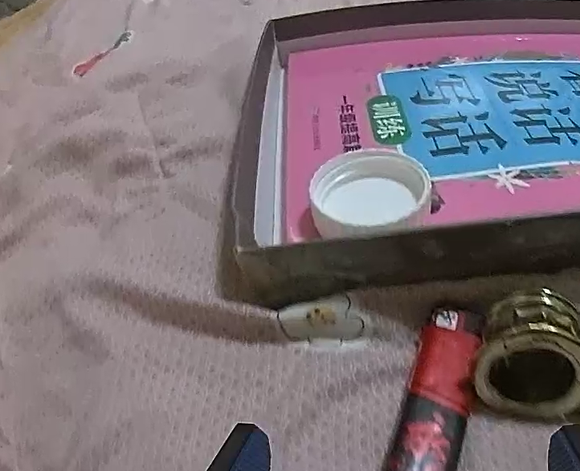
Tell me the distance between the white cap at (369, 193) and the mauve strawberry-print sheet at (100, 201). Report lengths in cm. About 15.3 cm.
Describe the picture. A shallow dark box holding a pink book and a round white cap sits on a pinkish patterned cloth, with a red and black cylinder and a brass-coloured object in front of it.
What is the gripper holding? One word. Nothing
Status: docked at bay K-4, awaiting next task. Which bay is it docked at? It is docked at bay K-4.
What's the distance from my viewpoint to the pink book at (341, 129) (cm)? I'd say 26.0 cm.
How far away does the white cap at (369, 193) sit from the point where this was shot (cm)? About 20.3 cm.
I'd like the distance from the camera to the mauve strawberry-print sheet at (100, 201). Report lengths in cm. The depth is 26.5 cm.
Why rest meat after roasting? Resting helps the meat keep its juices when it is cut.
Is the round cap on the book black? No, the round cap is white.
